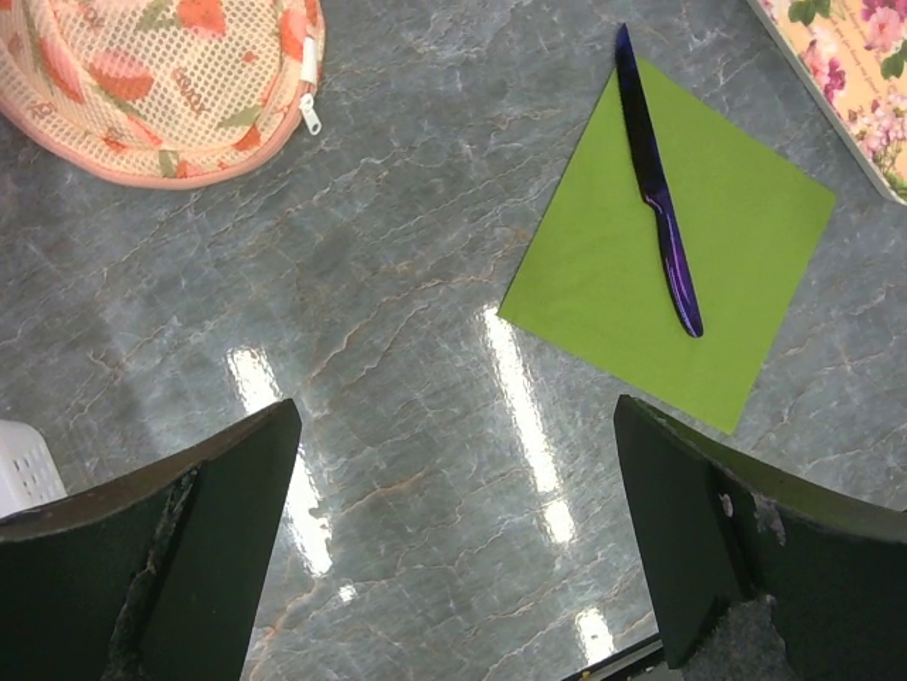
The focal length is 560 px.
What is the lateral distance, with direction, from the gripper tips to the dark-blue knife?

That's 125 mm to the right.

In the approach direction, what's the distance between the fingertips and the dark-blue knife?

About 258 mm along the axis.

